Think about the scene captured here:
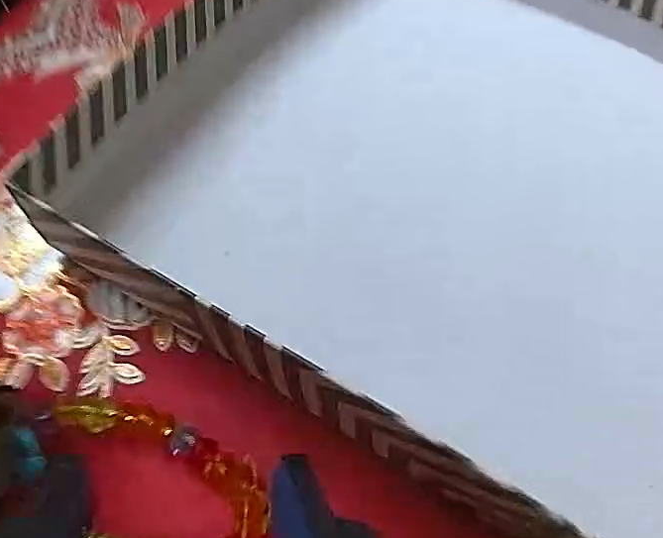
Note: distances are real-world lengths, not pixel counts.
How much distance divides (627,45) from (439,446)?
0.23 meters

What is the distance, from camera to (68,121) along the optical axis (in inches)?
7.27

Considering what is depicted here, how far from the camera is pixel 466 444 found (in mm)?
158

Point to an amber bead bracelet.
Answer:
(192, 506)

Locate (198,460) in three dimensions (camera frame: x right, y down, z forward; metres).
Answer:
(-0.035, 0.053, 0.159)

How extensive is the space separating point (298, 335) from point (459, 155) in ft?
0.30

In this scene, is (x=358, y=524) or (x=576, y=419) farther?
(x=576, y=419)

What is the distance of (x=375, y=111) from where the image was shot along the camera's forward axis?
9.01 inches

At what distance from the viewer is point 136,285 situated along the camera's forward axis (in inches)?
6.49

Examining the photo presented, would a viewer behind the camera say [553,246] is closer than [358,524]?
No

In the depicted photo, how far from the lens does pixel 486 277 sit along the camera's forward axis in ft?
0.61

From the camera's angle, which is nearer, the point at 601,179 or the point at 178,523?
the point at 178,523

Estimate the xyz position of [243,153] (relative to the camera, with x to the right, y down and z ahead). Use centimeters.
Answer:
(-3.1, -4.2, 21.9)

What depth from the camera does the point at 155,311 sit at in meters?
0.17

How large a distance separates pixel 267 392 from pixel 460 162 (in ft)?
0.35

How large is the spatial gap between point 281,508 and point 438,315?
0.09 meters

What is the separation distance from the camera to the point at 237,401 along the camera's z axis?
0.558 ft

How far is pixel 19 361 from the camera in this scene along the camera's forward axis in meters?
0.18
